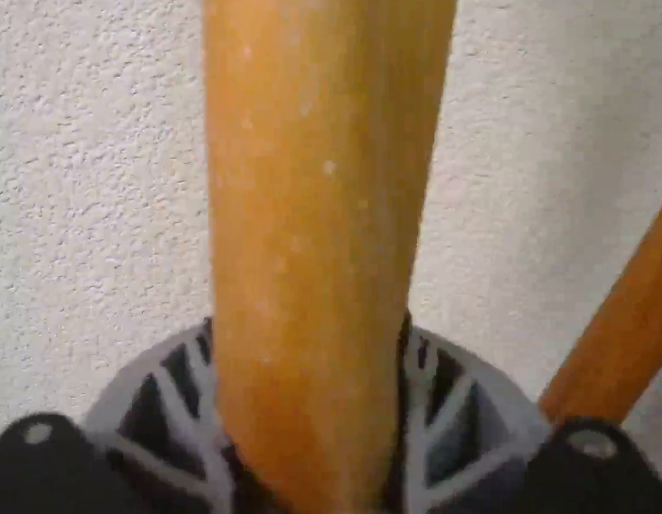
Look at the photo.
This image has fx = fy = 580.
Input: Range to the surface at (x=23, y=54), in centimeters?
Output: 22.7 centimeters.
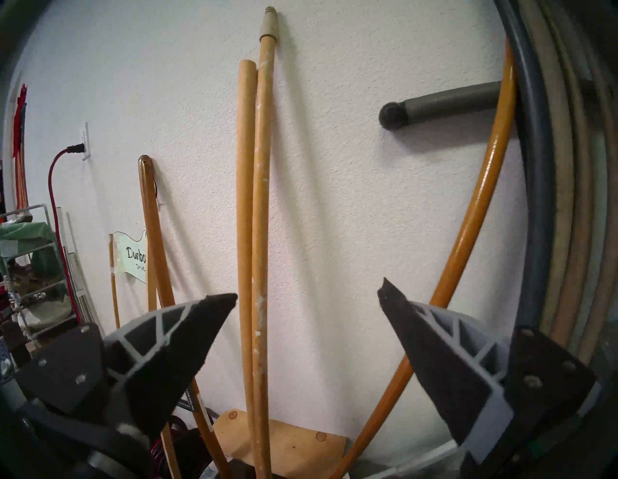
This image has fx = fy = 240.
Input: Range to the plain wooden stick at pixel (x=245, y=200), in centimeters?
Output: 37.4 centimeters.
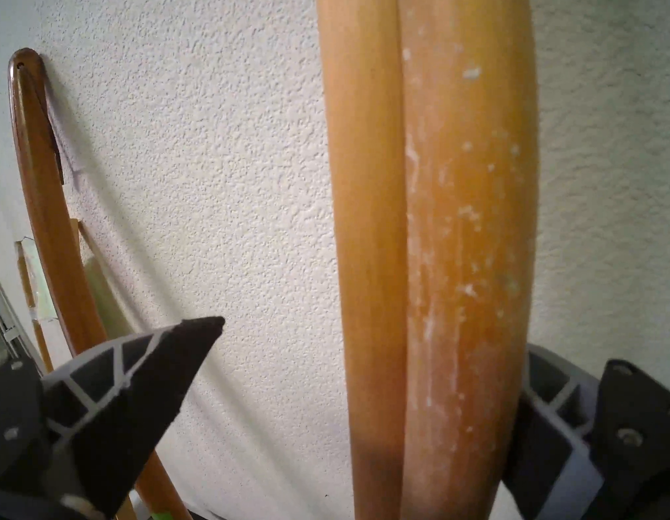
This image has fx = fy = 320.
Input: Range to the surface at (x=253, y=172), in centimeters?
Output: 17.8 centimeters.
